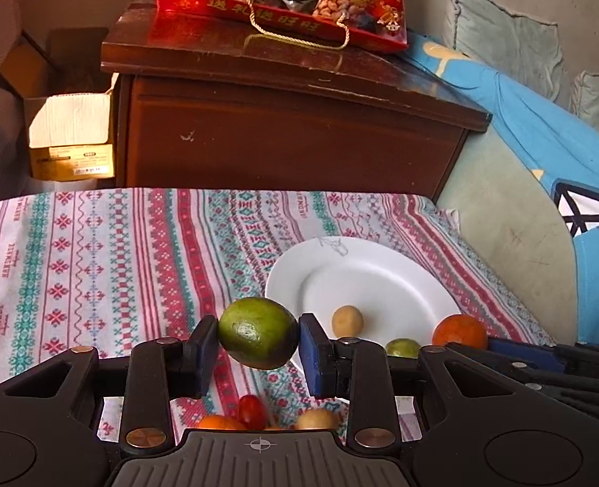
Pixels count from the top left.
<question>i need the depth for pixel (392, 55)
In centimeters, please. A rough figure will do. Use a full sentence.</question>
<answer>The distance from the camera to pixel (392, 55) is 65 centimeters.</answer>
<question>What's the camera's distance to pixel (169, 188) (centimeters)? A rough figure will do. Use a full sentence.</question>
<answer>In camera coordinates, pixel (169, 188) has a depth of 39 centimeters.</answer>
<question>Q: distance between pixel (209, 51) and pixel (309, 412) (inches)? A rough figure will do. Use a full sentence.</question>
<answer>Pixel (209, 51) and pixel (309, 412) sit about 12 inches from each other.</answer>
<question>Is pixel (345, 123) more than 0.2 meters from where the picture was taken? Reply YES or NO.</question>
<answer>YES.</answer>
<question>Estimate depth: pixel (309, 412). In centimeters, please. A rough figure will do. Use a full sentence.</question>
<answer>Pixel (309, 412) sits 25 centimeters from the camera.</answer>
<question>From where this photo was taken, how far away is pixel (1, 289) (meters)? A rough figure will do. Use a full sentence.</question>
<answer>Looking through the camera, pixel (1, 289) is about 0.25 meters away.</answer>
